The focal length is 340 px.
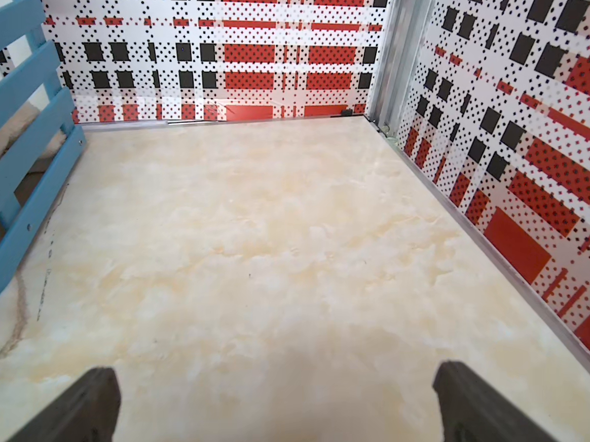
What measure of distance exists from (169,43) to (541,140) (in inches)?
16.89

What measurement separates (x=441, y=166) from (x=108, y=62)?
0.454 m

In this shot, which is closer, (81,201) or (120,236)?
(120,236)

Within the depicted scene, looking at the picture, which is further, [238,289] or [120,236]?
[120,236]

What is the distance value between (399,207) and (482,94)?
6.05 inches

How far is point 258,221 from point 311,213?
0.181 ft

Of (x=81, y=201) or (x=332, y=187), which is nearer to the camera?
(x=81, y=201)

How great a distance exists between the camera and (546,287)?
13.56 inches

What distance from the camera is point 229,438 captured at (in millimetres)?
194

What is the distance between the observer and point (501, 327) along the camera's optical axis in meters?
0.267

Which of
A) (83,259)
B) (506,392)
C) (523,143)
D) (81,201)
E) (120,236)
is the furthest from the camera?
(523,143)

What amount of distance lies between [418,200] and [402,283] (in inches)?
4.76

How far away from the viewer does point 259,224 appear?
1.056 feet

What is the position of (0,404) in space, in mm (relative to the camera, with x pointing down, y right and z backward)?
(94, -163, -183)

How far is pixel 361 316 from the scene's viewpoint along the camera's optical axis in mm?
264

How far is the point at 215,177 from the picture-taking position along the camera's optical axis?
0.368 meters

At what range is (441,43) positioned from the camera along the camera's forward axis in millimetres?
438

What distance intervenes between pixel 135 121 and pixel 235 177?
0.678ft

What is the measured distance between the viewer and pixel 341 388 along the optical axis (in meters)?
0.223

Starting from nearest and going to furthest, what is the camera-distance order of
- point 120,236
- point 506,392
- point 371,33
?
point 506,392 → point 120,236 → point 371,33

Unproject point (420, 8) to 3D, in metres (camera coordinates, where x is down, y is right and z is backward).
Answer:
(-0.262, 0.164, -0.448)

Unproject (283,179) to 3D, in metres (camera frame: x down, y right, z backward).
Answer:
(-0.043, -0.014, -0.378)

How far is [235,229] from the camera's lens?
31.1cm
